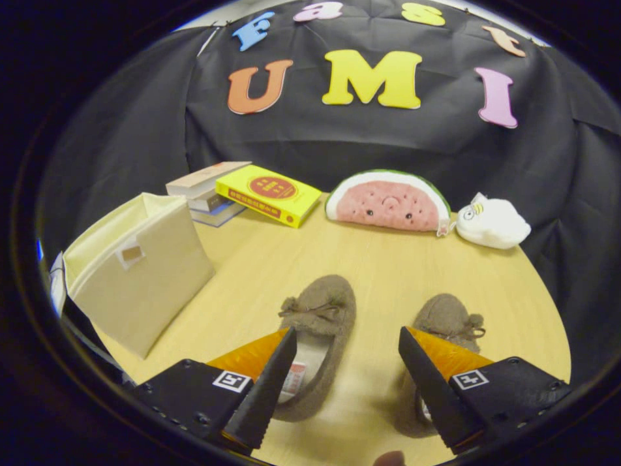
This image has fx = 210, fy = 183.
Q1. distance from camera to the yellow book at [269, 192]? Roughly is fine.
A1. 53 centimetres

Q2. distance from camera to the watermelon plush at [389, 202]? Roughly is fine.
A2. 44 centimetres

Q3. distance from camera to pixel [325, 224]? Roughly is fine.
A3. 52 centimetres

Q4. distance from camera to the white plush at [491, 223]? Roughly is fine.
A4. 34 centimetres

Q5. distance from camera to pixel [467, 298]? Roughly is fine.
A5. 26 centimetres

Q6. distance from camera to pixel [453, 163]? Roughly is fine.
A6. 57 centimetres

